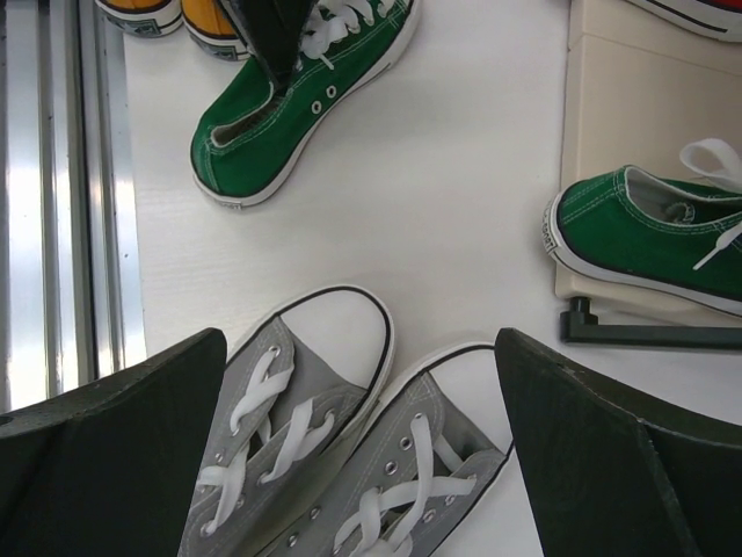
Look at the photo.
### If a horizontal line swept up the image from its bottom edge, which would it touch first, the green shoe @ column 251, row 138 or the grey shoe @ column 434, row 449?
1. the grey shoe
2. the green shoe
1

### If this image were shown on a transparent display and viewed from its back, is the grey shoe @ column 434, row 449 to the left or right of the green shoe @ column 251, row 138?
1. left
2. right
1

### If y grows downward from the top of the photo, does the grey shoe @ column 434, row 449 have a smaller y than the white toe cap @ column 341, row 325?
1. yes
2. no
2

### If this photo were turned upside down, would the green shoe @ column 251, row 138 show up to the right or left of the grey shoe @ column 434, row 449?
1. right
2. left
1

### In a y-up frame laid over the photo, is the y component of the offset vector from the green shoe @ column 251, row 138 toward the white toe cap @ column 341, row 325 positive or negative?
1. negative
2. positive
1

